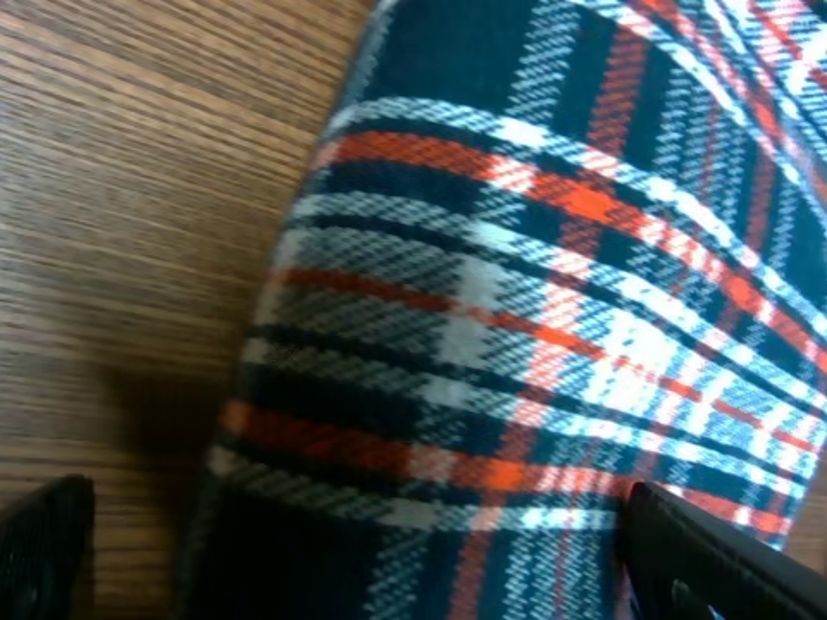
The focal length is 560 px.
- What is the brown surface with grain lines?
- a wood-look surface
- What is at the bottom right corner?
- a black gripper finger
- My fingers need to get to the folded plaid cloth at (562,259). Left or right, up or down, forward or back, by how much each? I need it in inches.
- Go 1.2 inches right, 1.7 inches up and 0.2 inches forward.
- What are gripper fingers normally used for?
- grasping and holding objects
